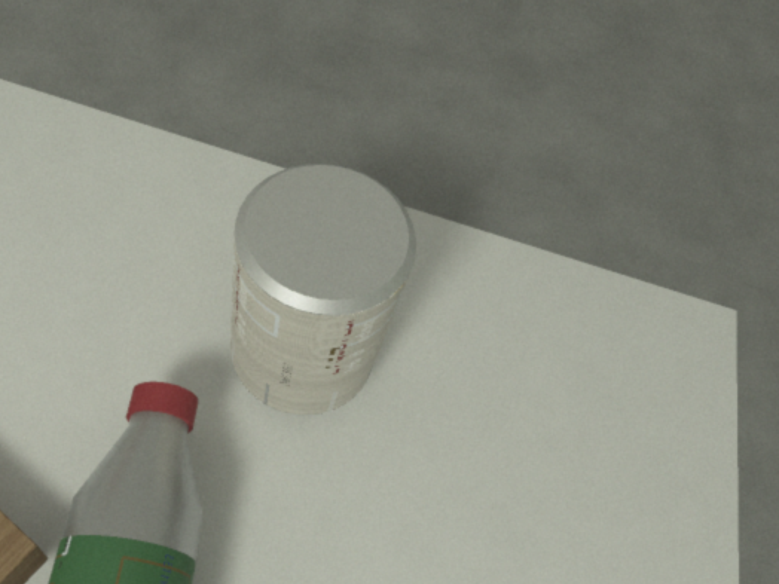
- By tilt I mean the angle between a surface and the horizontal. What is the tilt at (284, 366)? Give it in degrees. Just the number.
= 90
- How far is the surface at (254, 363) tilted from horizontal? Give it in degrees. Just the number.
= 90
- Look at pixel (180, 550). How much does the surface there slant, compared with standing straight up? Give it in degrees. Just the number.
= 36
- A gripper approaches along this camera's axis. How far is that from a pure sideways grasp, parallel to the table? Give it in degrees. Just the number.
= 57
